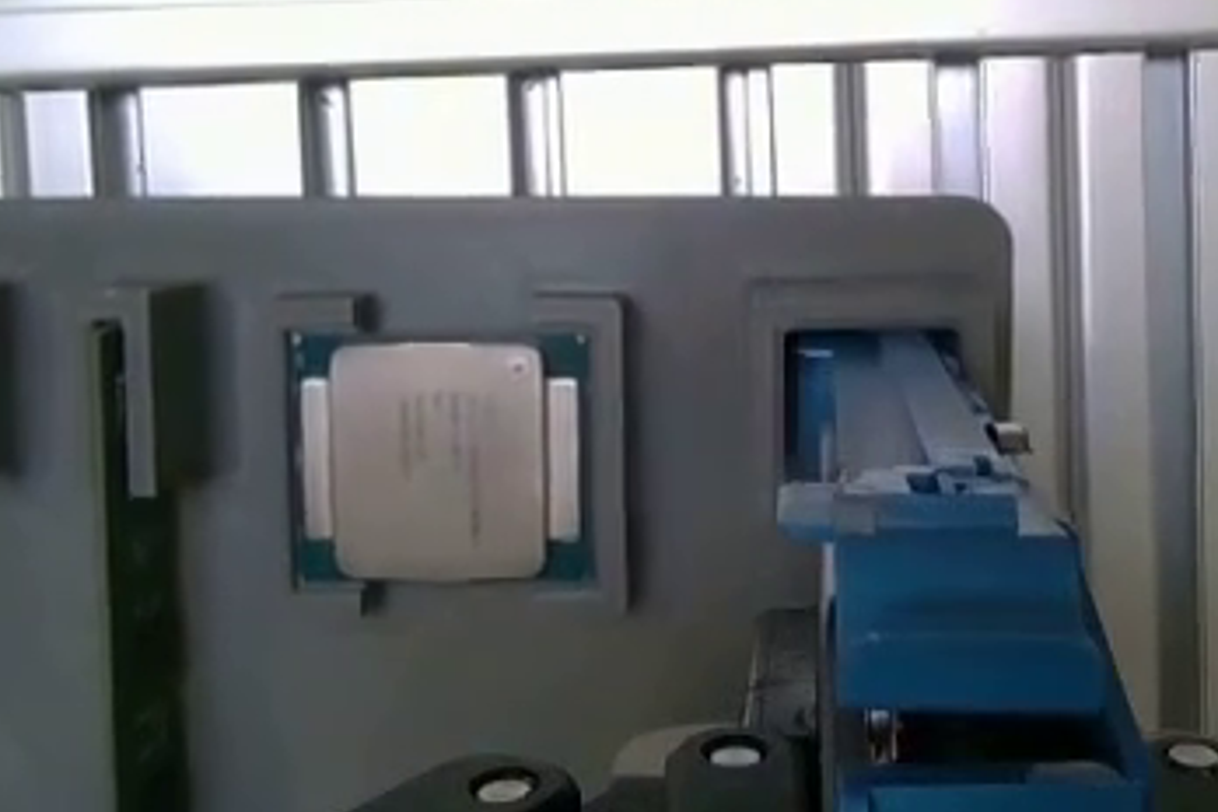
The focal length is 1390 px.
Exceeds 0.6 in in width: the silver processor chip at column 435, row 421? Return JSON.
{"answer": true}
